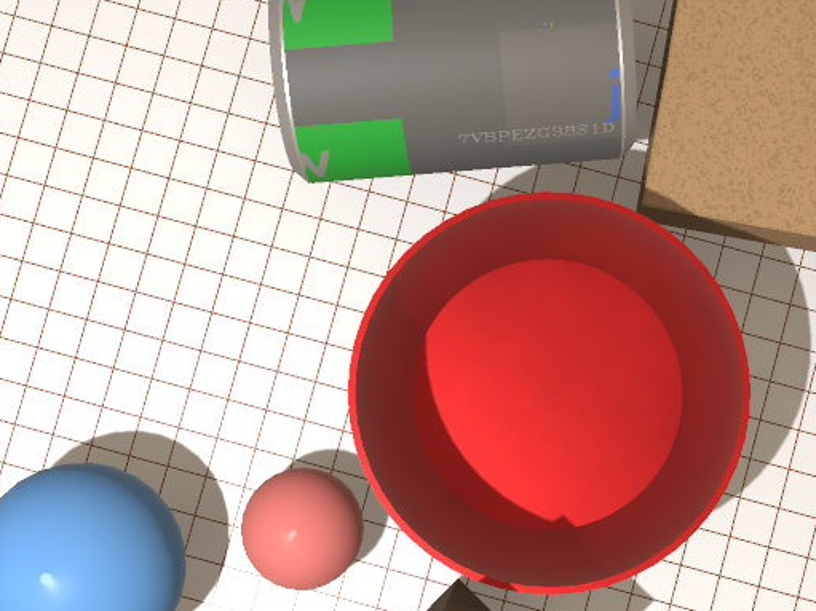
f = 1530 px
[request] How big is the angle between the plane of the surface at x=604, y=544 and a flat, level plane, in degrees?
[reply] 75
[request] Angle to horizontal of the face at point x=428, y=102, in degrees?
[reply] 35
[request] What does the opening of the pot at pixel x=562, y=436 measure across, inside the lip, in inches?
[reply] 5
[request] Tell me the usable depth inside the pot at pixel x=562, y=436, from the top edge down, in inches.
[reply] 2
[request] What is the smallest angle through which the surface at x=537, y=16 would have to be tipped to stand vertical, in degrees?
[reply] 89
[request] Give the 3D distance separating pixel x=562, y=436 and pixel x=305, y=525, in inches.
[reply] 4
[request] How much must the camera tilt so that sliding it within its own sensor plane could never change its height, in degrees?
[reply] 6
